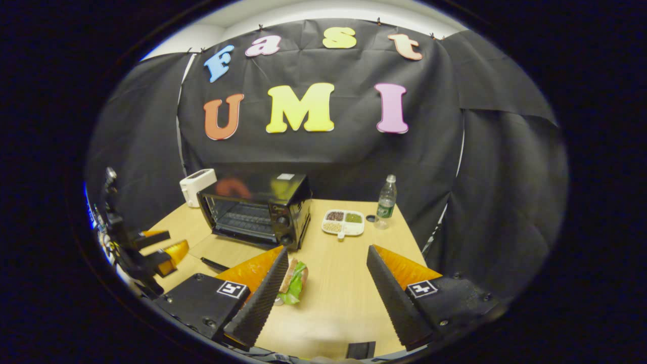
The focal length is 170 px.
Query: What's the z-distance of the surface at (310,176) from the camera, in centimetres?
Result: I'd say 81.1 centimetres.
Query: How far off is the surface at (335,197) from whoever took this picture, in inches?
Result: The depth is 33.0 inches.
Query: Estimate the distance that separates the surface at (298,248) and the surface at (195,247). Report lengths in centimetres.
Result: They're about 42.3 centimetres apart.
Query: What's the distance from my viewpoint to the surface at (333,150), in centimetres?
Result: The camera is 75.7 centimetres from the surface at (333,150).
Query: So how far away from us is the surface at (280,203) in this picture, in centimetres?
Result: It's 39.2 centimetres away.
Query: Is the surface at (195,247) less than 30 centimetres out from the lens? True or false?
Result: false
